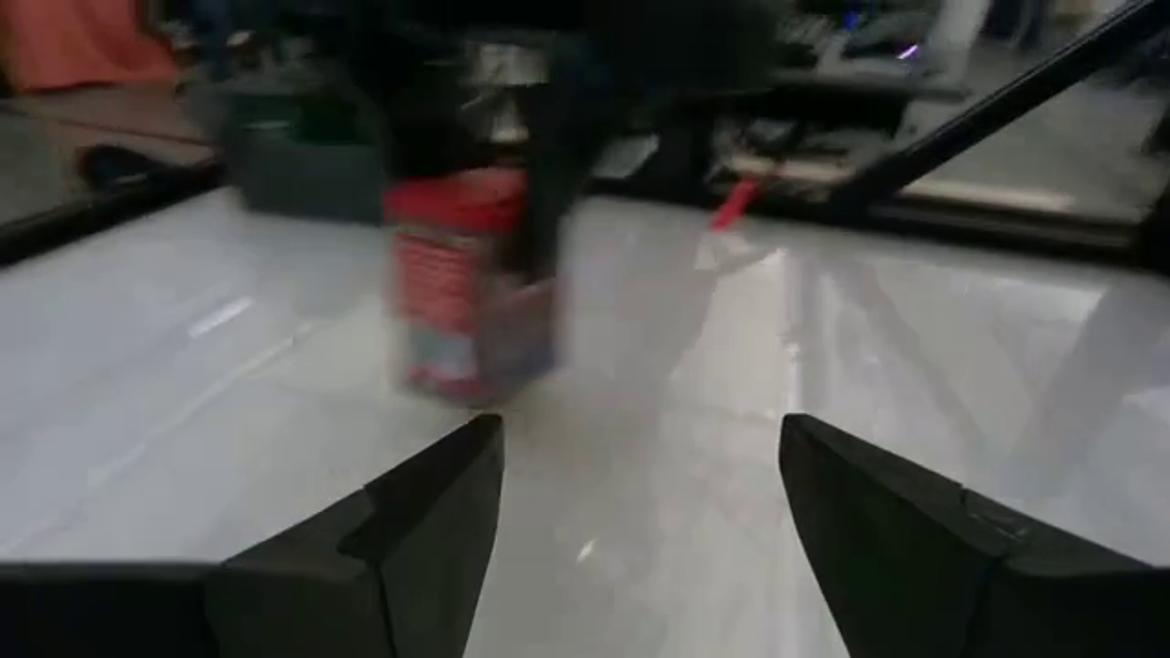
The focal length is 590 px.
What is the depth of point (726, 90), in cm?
15.3
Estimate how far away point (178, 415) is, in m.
0.249
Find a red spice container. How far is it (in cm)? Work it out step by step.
Position in the image: (481, 318)
Endpoints: (456, 174), (491, 402)
Span in pixels = √((491 - 456)² + (402 - 174)²) = 231 px
Real span ≈ 8.7 cm
Distance from the camera = focal length · real span / span in pixels = 590 · 8.7 / 231 = 22.2 cm
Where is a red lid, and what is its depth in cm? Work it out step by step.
Position in the image: (468, 200)
Endpoints: (384, 200), (523, 200)
Span in pixels = 523 - 384 = 139 px
Real span ≈ 5.0 cm
Distance from the camera = focal length · real span / span in pixels = 590 · 5.0 / 139 = 21.2 cm
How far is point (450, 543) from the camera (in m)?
0.078
